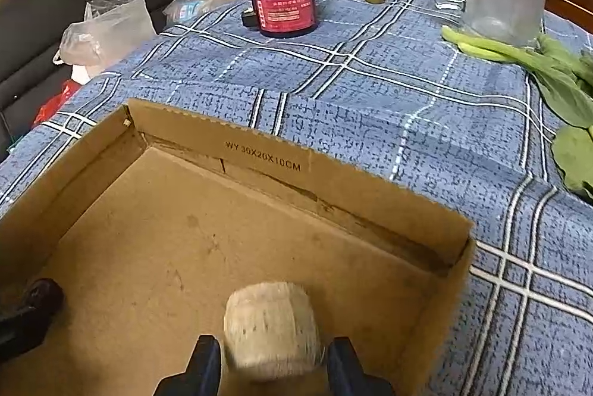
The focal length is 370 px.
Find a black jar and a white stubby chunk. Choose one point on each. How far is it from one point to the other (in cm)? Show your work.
Black jar: at (283, 1), depth: about 25.9 cm
White stubby chunk: at (271, 339), depth: about 11.6 cm
Gap across the image: about 24.1 cm
Depth gap = 25.9 - 11.6 = 14.3 cm
Total distance = sqrt(gap across the image^2 + depth gap^2) = sqrt(24.1^2 + 14.3^2) = 28.0 cm
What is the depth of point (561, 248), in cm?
14.6
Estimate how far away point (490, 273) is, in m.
0.15
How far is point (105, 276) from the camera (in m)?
0.17
